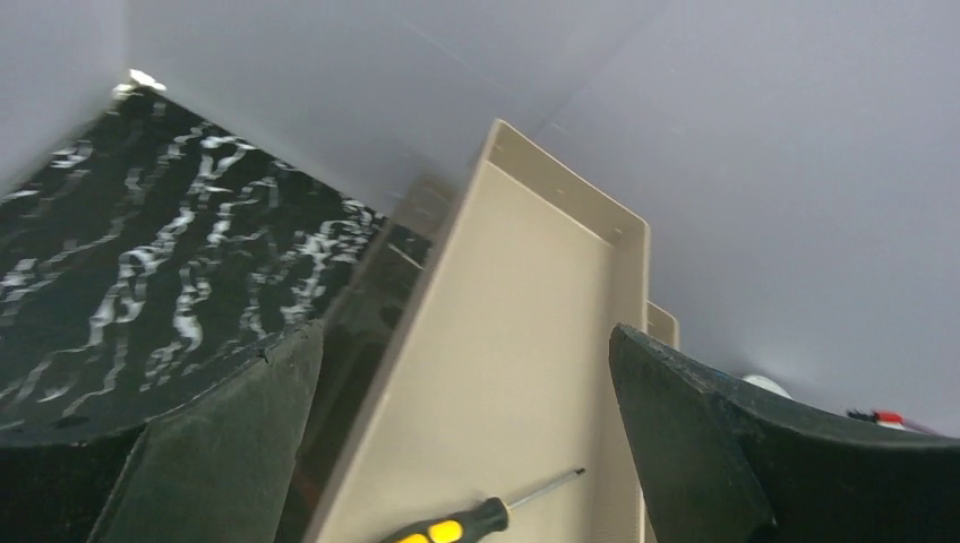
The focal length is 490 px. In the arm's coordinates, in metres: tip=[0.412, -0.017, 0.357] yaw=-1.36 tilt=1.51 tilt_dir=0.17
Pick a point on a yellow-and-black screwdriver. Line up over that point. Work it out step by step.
Yellow-and-black screwdriver: pixel (488, 514)
Where the gripper would land: (248, 512)
Error right in the image: about 0.091 m
Error up in the image: about -0.024 m
Image right, in the arm's axes = (cos(yaw), sin(yaw)) = (cos(-1.36), sin(-1.36)) = (0.209, -0.978)
Image up, in the arm's axes = (-sin(yaw), cos(yaw)) = (0.978, 0.209)
Move = error right * image right + error up * image up = 0.091 * (0.209, -0.978) + (-0.024) * (0.978, 0.209) = (-0.004, -0.094) m
New position = tip + move = (0.412, -0.017) + (-0.004, -0.094) = (0.408, -0.111) m
Length of the move = sqrt((-0.004)^2 + (-0.094)^2) = 0.094 m
Lined up before moving (within 0.02 m)? 0.094 >= 0.02, so no
